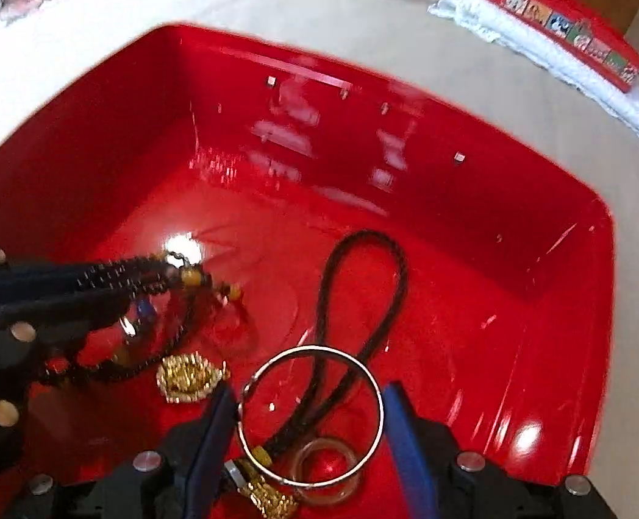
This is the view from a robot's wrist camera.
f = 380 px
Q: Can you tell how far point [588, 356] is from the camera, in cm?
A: 10.0 cm
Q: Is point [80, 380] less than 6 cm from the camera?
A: no
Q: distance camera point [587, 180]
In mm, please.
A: 247 mm
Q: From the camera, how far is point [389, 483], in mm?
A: 127 mm
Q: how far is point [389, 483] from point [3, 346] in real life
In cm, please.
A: 14.3 cm
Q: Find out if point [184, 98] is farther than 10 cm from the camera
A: yes
